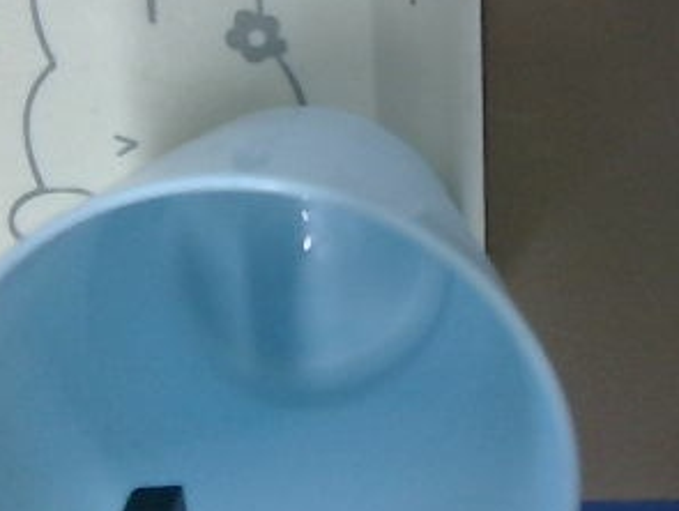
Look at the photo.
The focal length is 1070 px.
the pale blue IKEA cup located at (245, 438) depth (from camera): 18.7 centimeters.
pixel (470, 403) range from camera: 17.0 centimeters.
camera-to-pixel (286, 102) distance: 19.7 centimeters.
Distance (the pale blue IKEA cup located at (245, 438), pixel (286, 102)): 6.0 centimeters.
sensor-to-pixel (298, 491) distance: 17.5 centimeters.
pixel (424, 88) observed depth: 19.4 centimeters.
